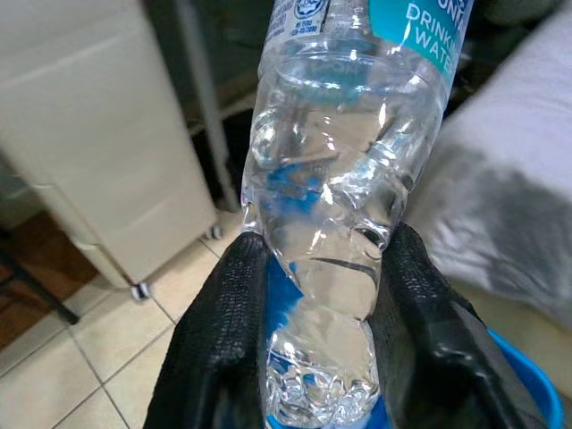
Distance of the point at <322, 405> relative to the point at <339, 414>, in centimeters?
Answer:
0.6 centimeters
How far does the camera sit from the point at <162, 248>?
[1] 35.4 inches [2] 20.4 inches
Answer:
1
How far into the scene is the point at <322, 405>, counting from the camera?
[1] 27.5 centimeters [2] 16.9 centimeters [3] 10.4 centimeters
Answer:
3
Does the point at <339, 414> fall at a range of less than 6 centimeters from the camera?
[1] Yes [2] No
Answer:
2
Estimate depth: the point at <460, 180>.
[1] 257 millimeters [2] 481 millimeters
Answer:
2
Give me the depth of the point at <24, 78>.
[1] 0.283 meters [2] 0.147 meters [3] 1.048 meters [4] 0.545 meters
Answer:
4
